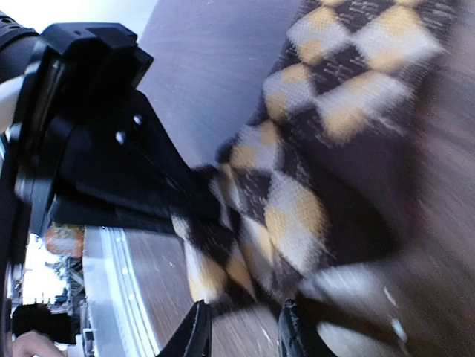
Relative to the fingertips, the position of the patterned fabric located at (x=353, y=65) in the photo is higher.
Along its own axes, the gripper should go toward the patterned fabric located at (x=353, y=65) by 4 centimetres right and 9 centimetres up.
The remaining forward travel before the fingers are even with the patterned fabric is 3 centimetres.
